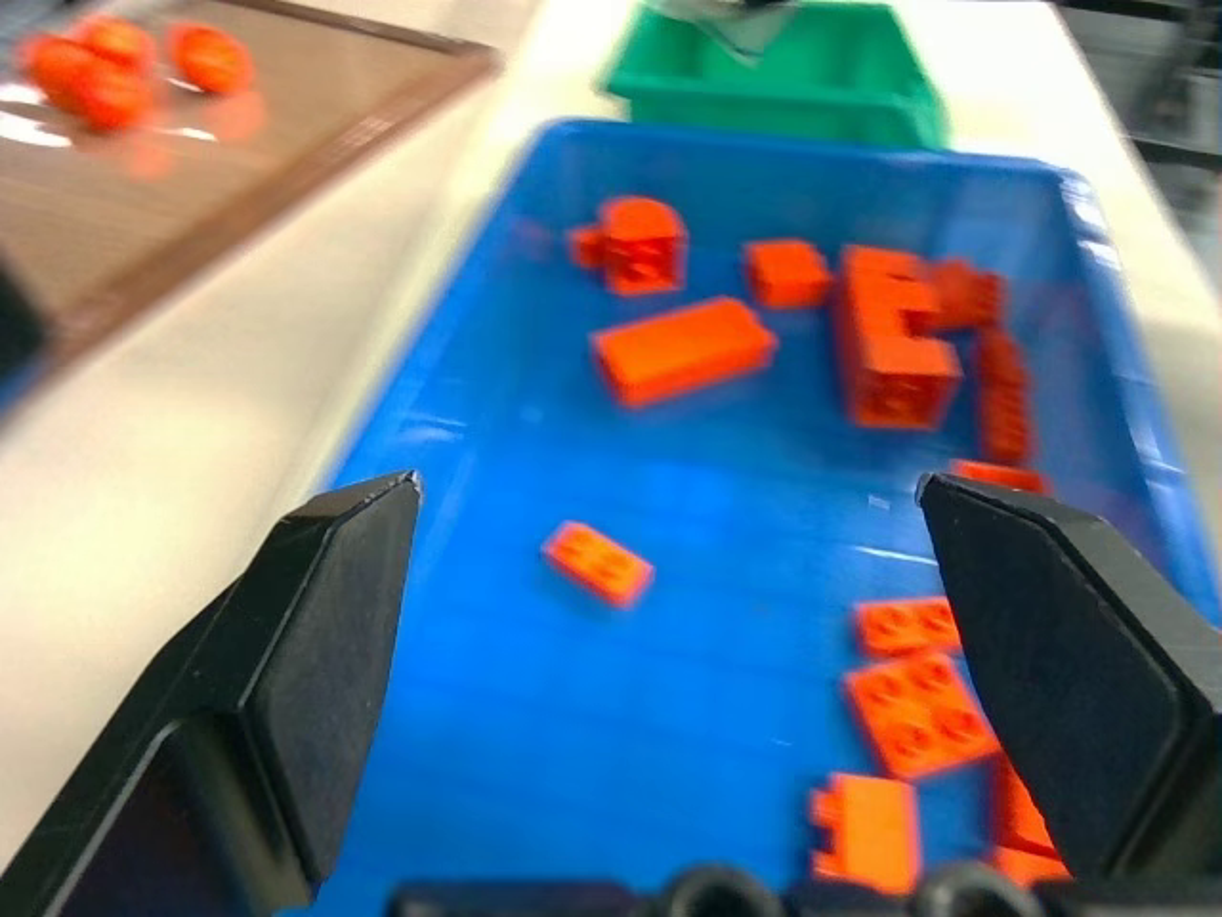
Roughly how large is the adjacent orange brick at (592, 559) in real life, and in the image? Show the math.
True size ≈ 3.5 cm
Edge pixels: (554, 535), (642, 591)
Apparent size = √((642 - 554)² + (591 - 535)²) = 104 px
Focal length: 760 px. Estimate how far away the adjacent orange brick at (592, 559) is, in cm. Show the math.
Distance = focal length · true size / apparent size = 760 · 3.5 / 104 = 25.6 cm
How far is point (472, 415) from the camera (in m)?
0.271
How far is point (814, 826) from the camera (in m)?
0.195
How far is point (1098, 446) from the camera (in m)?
0.228
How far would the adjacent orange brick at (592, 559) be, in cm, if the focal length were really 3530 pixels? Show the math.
Distance = focal length · true size / apparent size = 3530 · 3.5 / 104 = 118.8 cm
